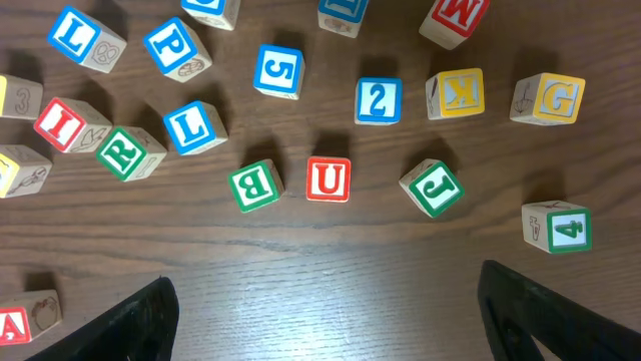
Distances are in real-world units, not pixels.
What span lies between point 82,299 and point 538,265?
0.384m

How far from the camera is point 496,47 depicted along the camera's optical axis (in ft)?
0.810

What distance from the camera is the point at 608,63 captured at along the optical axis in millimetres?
246

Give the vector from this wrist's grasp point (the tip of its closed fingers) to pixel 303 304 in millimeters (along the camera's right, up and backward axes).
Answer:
(-11, -70, -177)

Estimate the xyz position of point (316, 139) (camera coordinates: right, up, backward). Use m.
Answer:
(0.000, 0.031, -0.258)

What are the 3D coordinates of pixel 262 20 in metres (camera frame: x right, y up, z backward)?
(-0.042, 0.122, -0.250)

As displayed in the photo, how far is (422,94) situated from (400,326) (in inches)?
7.47

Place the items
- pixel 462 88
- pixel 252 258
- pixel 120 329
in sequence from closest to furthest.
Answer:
pixel 120 329 → pixel 462 88 → pixel 252 258

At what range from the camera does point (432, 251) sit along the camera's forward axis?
0.865 feet

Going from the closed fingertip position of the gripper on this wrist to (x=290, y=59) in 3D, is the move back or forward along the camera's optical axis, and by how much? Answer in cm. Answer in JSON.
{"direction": "forward", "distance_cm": 12.8}

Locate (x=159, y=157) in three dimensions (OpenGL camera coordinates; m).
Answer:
(-0.124, 0.016, -0.256)

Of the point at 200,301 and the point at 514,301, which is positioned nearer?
the point at 514,301

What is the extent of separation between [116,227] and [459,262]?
285 millimetres

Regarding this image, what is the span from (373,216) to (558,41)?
0.636 feet

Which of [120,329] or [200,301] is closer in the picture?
[120,329]

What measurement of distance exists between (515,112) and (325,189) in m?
0.155

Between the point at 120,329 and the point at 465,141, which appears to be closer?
the point at 120,329

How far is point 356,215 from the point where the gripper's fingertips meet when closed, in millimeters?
171

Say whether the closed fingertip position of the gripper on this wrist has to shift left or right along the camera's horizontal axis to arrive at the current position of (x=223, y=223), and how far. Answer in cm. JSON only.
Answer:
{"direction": "left", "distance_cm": 7.7}

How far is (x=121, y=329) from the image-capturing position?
0.072 meters

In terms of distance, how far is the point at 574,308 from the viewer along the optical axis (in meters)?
0.065

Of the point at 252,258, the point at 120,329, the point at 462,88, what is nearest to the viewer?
the point at 120,329

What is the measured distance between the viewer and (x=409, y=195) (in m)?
0.255

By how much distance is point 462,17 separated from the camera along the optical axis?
0.707ft

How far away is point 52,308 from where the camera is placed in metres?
0.273

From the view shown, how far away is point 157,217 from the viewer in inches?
10.56

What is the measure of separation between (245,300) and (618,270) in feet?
0.998
